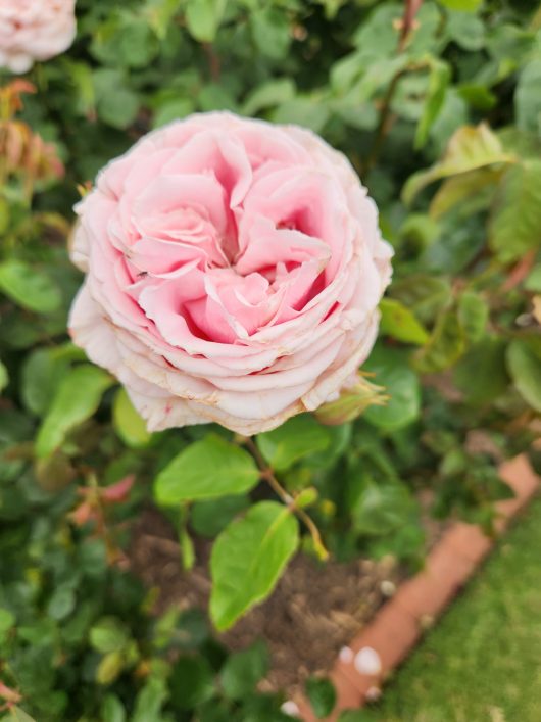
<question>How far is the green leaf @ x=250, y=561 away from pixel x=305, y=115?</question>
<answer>21.1 cm.</answer>
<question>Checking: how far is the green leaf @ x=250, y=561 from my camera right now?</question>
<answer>27.8 cm.</answer>
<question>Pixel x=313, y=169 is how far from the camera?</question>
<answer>25.0 cm.</answer>
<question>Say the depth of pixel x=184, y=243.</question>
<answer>24.7 cm.</answer>
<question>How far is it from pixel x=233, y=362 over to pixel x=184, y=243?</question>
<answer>4.3 cm.</answer>
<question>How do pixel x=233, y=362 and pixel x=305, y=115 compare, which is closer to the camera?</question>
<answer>Pixel x=233, y=362.</answer>
